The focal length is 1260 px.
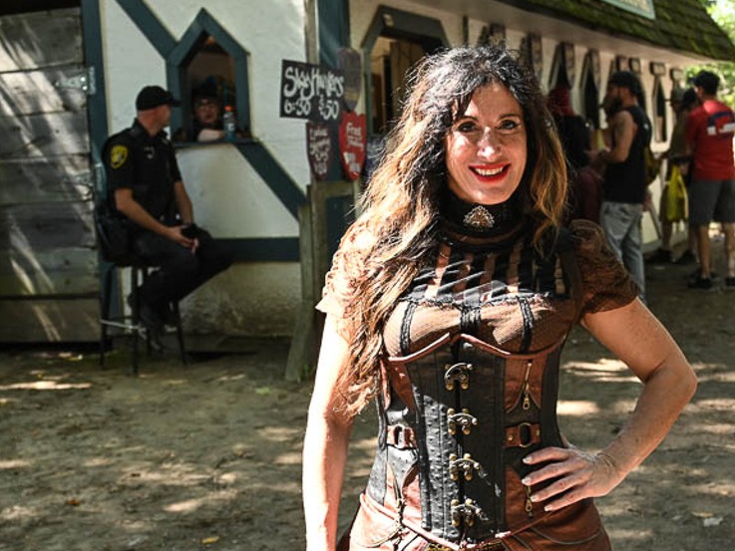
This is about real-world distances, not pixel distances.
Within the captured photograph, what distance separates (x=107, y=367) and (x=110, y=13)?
276cm

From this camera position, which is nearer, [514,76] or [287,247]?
[514,76]

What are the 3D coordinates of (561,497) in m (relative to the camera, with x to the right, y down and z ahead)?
(0.35, 0.40, 2.23)

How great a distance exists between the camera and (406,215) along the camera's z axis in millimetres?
2356

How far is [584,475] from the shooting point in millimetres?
2233

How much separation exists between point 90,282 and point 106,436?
3.15m

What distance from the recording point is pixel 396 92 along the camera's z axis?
11.7 ft

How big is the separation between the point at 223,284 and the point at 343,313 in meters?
7.47

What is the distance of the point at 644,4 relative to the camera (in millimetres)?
15097

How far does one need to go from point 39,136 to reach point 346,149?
8.34 feet

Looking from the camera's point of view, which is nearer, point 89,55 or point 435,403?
point 435,403

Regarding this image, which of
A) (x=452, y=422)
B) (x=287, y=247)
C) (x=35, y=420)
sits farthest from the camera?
(x=287, y=247)

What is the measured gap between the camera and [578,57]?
14465 millimetres

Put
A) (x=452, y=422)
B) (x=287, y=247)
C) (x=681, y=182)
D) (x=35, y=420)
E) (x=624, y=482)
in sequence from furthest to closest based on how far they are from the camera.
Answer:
(x=681, y=182) > (x=287, y=247) > (x=35, y=420) > (x=624, y=482) > (x=452, y=422)

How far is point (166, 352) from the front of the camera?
9710 millimetres

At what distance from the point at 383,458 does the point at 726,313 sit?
8896 mm

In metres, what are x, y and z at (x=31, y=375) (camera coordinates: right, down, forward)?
(-2.38, 0.71, 9.05)

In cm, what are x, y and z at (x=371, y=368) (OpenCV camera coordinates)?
(1, 17, 232)

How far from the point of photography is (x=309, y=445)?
94.8 inches

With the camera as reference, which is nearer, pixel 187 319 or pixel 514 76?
pixel 514 76

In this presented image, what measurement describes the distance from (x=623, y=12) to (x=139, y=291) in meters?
7.42

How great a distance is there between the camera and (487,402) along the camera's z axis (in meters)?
2.23

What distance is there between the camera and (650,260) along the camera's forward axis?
49.9 ft
